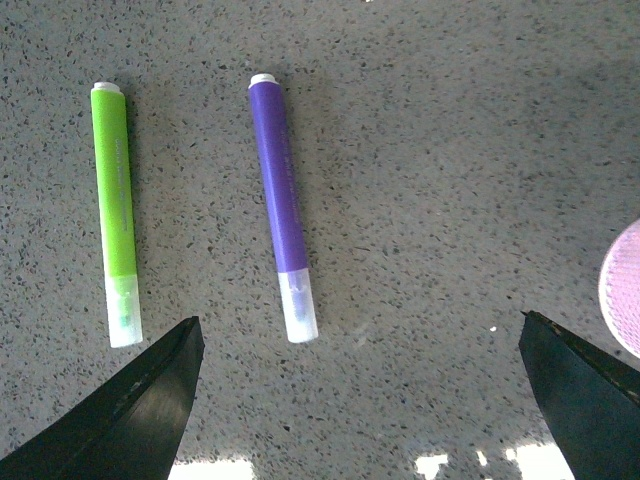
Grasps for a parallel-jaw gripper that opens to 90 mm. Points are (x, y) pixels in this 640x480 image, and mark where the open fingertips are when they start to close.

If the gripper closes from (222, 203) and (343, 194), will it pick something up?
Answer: Yes

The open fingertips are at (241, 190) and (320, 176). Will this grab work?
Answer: Yes

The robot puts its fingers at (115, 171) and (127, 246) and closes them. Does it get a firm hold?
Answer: No

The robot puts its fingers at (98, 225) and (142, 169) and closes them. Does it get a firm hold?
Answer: No

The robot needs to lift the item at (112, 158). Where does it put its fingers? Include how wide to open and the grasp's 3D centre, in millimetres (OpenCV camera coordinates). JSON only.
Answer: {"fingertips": [[88, 218], [154, 213]], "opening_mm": 36, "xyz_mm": [-103, -15, 206]}

